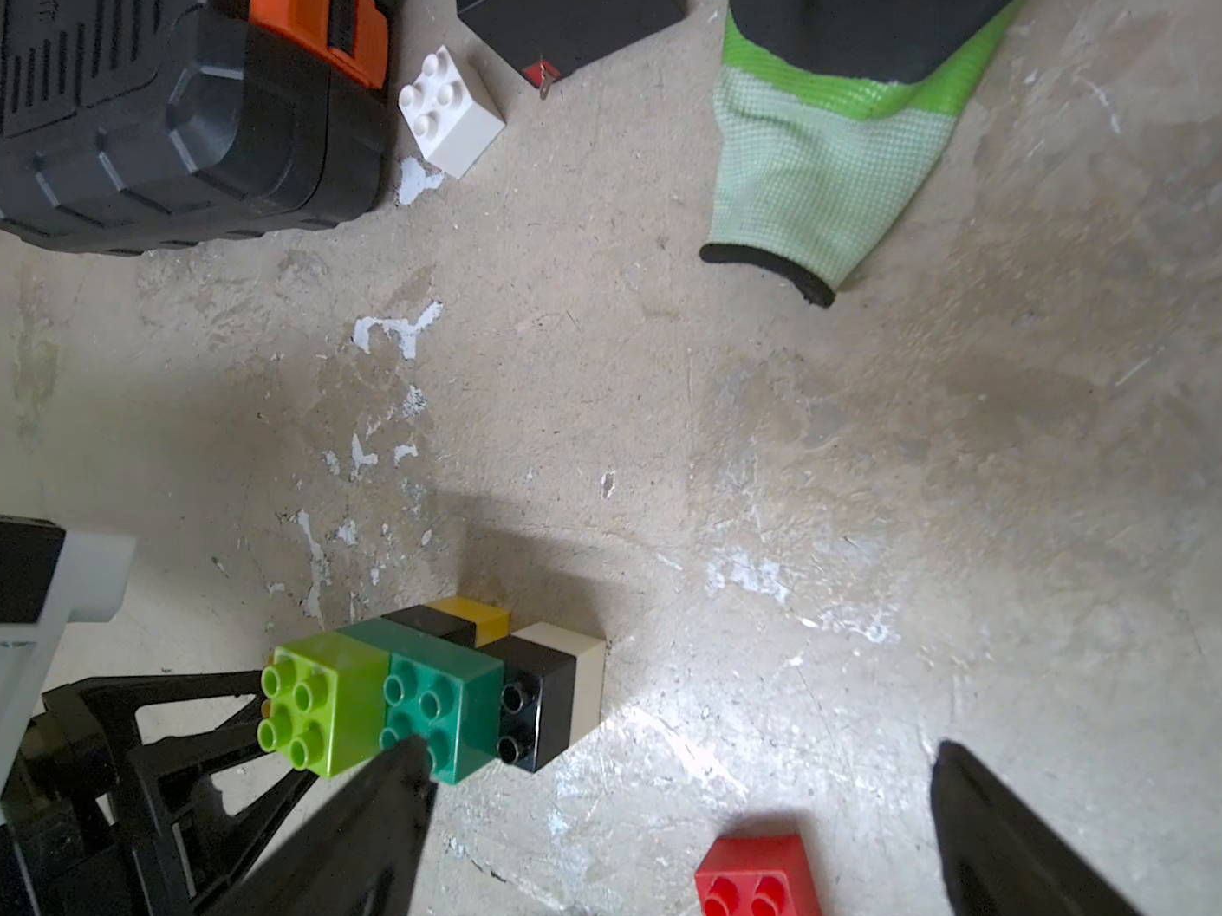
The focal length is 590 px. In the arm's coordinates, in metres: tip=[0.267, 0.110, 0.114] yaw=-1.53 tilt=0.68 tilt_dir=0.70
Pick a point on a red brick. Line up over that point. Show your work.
Red brick: at (761, 904)
Where the gripper would land: (816, 632)
Error right in the picture ≈ -0.014 m
Error up in the picture ≈ -0.073 m
Picture right, in the arm's axes = (cos(yaw), sin(yaw)) = (cos(-1.53), sin(-1.53)) = (0.041, -0.999)
Picture up, in the arm's axes = (-sin(yaw), cos(yaw)) = (0.999, 0.041)
Move = error right · picture right + error up · picture up = -0.014 · (0.041, -0.999) + (-0.073) · (0.999, 0.041) = (-0.074, 0.011) m
Goal = tip + move = (0.267, 0.110) + (-0.074, 0.011) = (0.193, 0.121) m
Length of the move = √((-0.074)² + 0.011²) = 0.075 m
Lined up before moving (within 0.02 m)? 0.075 ≥ 0.02, so no
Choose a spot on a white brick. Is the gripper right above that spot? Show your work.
White brick: at (451, 107)
Where the gripper would land: (816, 632)
Error right in the picture ≈ -0.139 m
Error up in the picture ≈ 0.187 m
Picture right, in the arm's axes = (cos(yaw), sin(yaw)) = (cos(-1.53), sin(-1.53)) = (0.041, -0.999)
Picture up, in the arm's axes = (-sin(yaw), cos(yaw)) = (0.999, 0.041)
Move = error right · picture right + error up · picture up = -0.139 · (0.041, -0.999) + 0.187 · (0.999, 0.041) = (0.181, 0.147) m
Goal = tip + move = (0.267, 0.110) + (0.181, 0.147) = (0.448, 0.257) m
Length of the move = √(0.181² + 0.147²) = 0.233 m
Lined up (within 0.02 m)? 0.233 ≥ 0.02, so no
